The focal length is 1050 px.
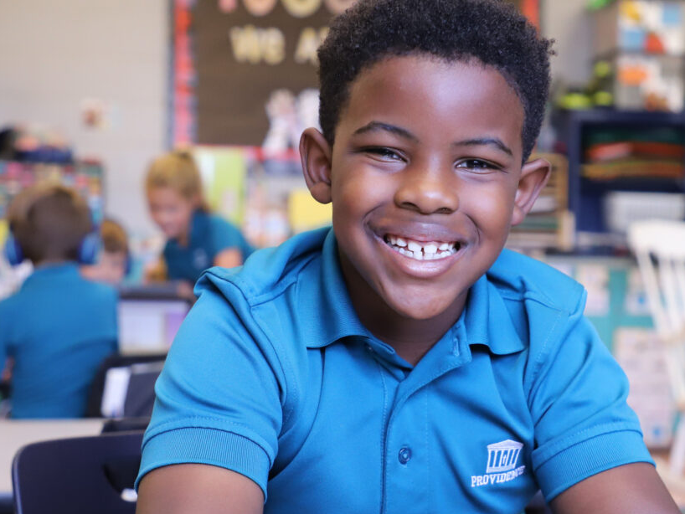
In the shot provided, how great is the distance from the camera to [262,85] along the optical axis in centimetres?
571

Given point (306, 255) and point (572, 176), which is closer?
point (306, 255)

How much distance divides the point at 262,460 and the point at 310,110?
5003 millimetres

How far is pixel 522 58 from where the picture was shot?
0.93 m

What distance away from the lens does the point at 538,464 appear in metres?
0.95

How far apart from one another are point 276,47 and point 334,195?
4.91 m

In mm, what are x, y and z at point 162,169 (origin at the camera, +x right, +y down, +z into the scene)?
(-632, -309, 3768)

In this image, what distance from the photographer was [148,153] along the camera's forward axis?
18.9ft

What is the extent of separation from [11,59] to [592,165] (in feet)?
10.1

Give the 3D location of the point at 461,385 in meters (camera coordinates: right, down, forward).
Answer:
(0.11, 0.12, 0.94)

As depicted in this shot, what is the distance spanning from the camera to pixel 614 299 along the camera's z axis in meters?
4.63

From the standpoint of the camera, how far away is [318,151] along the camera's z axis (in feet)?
3.27

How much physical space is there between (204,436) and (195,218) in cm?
311

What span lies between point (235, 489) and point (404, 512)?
17 centimetres

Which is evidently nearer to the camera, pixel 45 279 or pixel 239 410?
pixel 239 410

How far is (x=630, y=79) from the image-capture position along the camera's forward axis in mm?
5310

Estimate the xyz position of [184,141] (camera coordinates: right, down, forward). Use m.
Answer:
(-0.84, -0.62, 5.72)

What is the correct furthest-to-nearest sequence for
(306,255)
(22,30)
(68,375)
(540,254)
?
(22,30)
(540,254)
(68,375)
(306,255)

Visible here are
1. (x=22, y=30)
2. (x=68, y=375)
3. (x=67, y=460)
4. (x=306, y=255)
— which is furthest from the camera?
(x=22, y=30)

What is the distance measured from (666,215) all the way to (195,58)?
262cm

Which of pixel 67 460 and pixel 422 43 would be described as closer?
pixel 422 43

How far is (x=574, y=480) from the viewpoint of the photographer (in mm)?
904

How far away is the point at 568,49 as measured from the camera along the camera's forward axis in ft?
19.3
